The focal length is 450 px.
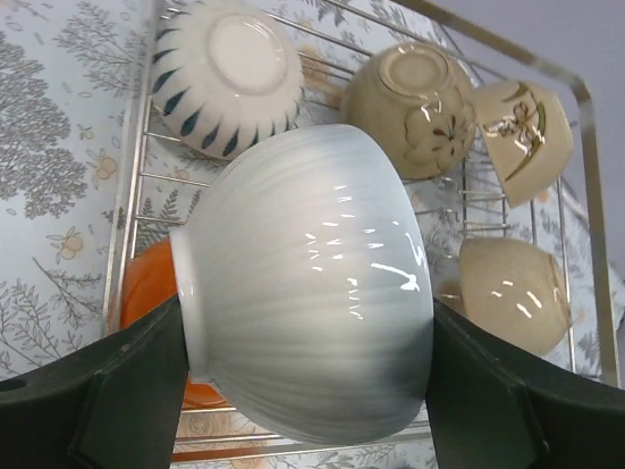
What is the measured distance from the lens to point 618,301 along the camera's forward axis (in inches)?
23.15

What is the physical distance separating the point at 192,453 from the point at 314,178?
259 mm

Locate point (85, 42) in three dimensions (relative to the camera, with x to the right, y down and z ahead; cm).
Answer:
(-16.3, -13.8, 32.1)

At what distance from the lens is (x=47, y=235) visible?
28.7cm

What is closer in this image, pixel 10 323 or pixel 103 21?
pixel 10 323

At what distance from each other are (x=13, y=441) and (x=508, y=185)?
1.242 ft

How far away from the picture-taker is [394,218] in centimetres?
12.2

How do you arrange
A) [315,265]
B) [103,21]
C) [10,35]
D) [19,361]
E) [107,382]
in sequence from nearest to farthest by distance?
[107,382] < [315,265] < [19,361] < [10,35] < [103,21]

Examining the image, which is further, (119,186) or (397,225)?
(119,186)

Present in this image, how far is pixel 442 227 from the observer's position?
457 millimetres

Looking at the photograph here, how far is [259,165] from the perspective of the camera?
0.133 meters

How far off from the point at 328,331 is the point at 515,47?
365 mm

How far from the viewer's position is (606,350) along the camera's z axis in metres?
0.377

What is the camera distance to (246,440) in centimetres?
32.4

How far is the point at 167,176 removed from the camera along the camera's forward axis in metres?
0.330

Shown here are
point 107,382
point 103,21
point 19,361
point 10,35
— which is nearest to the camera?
point 107,382

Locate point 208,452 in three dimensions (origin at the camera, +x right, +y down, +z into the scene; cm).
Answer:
(-7.4, 15.4, 30.9)

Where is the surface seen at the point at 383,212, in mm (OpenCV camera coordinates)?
(19, -6, 122)

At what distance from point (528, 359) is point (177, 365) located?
88 mm

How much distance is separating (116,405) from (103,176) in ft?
0.854

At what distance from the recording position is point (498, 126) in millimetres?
358

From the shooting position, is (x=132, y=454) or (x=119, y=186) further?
(x=119, y=186)

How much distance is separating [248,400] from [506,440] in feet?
0.227
